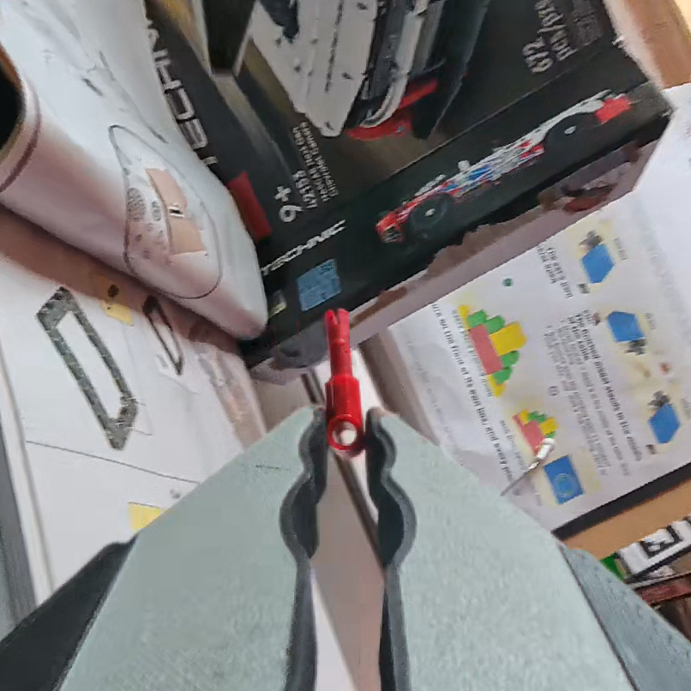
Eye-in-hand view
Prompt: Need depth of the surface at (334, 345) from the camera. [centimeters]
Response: 14.6 centimeters

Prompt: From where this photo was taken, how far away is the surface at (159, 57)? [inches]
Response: 18.2 inches

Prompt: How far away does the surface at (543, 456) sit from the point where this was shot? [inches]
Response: 19.4 inches

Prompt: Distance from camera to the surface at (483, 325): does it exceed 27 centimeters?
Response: yep

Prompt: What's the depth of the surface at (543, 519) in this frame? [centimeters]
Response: 48.4 centimeters

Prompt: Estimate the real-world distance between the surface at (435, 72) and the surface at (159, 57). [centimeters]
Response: 16.9 centimeters

